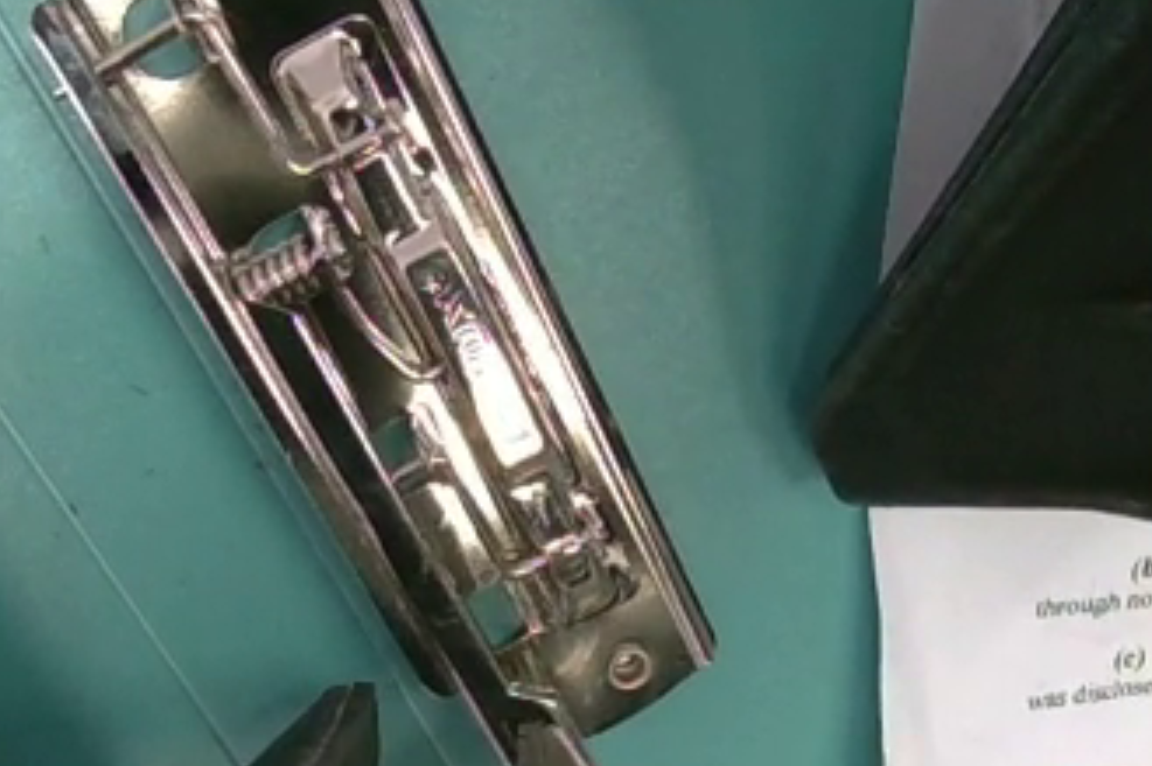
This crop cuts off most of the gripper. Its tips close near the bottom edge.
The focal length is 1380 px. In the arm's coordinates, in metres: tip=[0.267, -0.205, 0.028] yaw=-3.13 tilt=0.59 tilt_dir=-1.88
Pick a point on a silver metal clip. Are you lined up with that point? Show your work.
Silver metal clip: pixel (246, 61)
Spot straight below the gripper: (409, 710)
Gap right in the picture ≈ -0.015 m
Gap up in the picture ≈ 0.071 m
Picture right, in the arm's axes = (cos(yaw), sin(yaw)) = (cos(-3.13), sin(-3.13)) = (-1.000, -0.012)
Picture up, in the arm's axes = (-sin(yaw), cos(yaw)) = (0.012, -1.000)
Move = gap right × picture right + gap up × picture up = -0.015 × (-1.000, -0.012) + 0.071 × (0.012, -1.000) = (0.016, -0.071) m
New position = tip + move = (0.267, -0.205) + (0.016, -0.071) = (0.283, -0.276) m
Distance to move = √(0.016² + (-0.071)²) = 0.073 m
Lined up (within 0.02 m)? 0.073 ≥ 0.02, so no
